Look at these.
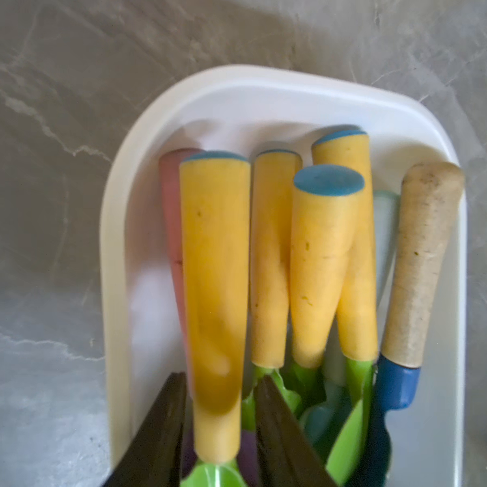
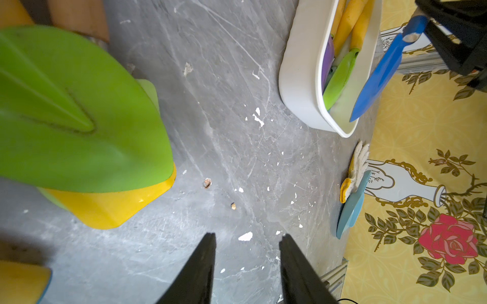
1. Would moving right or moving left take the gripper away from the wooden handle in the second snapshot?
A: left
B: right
B: right
